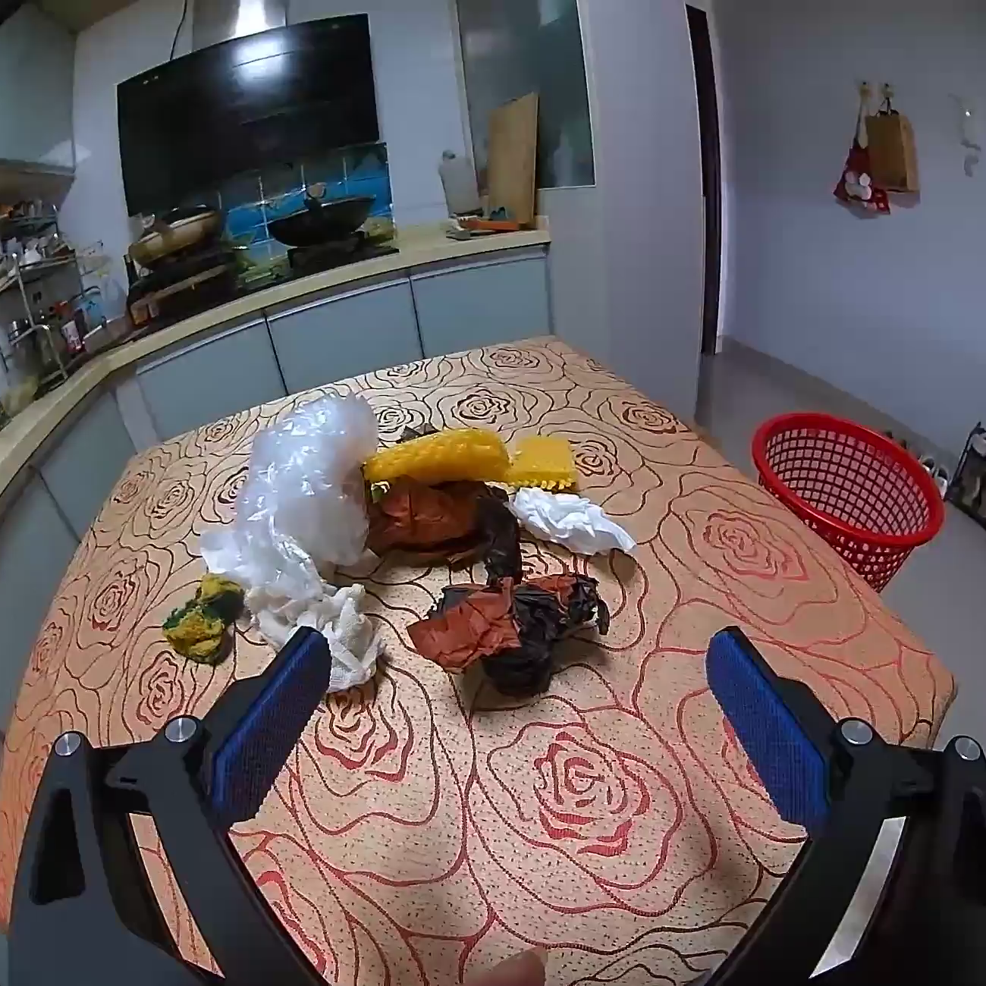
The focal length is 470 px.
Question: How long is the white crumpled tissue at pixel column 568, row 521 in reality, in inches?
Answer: Approximately 3.3 in.

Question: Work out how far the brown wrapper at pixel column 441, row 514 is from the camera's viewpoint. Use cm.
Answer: Approximately 27.2 cm.

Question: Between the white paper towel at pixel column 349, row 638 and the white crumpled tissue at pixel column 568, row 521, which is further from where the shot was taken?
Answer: The white crumpled tissue.

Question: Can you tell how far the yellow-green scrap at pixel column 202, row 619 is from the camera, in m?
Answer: Approximately 0.235 m.

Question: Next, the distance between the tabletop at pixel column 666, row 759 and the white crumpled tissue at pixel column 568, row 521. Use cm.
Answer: Approximately 15.3 cm.

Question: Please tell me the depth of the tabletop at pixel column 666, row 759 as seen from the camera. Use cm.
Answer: Approximately 18.3 cm.

